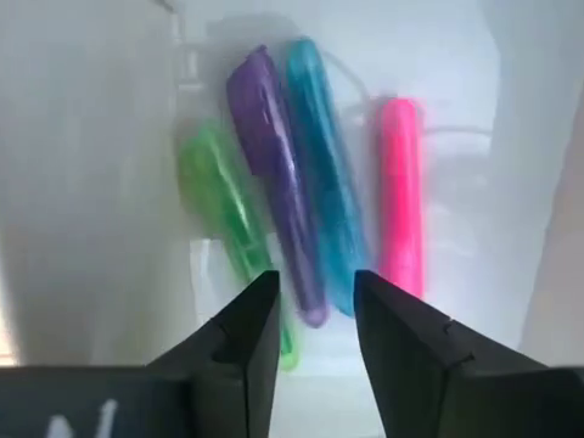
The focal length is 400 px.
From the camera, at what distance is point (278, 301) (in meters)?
0.089

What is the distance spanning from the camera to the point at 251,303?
0.082 m

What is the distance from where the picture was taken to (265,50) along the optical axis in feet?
0.343

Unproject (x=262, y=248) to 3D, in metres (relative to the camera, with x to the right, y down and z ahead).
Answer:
(-0.010, 0.009, 0.125)

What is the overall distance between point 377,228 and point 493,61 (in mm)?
60

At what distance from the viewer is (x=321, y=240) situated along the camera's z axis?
0.125 m

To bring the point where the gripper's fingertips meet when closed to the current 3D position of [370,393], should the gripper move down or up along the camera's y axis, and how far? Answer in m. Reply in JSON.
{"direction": "down", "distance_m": 0.051}

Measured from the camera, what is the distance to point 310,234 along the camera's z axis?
12.2cm

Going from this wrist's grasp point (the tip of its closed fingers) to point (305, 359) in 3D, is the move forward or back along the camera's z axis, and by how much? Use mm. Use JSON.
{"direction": "forward", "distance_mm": 42}

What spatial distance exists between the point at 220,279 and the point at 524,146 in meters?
0.108

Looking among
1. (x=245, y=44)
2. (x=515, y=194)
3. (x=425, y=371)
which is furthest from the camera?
(x=515, y=194)

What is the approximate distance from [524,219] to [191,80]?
118mm

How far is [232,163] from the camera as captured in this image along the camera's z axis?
0.117 metres

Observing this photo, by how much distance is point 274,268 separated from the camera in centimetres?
13.0

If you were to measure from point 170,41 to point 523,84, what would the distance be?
0.104m

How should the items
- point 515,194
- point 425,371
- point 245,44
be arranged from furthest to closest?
point 515,194, point 245,44, point 425,371

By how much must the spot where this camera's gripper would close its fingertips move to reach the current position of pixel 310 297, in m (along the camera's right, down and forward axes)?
(-0.002, 0.006, 0.019)

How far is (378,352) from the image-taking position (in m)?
0.086

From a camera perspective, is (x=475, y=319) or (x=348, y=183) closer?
(x=348, y=183)

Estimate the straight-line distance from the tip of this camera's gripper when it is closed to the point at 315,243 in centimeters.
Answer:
1.9

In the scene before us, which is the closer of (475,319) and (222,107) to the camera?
(222,107)

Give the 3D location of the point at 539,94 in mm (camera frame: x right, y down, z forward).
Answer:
(76, -38, 121)

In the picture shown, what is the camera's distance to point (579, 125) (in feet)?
0.411

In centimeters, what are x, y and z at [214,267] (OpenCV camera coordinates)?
(-2.6, 1.6, 13.1)

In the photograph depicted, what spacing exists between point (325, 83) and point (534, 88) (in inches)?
2.59

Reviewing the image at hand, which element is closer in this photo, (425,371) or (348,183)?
(425,371)

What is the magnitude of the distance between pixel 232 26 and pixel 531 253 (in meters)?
0.125
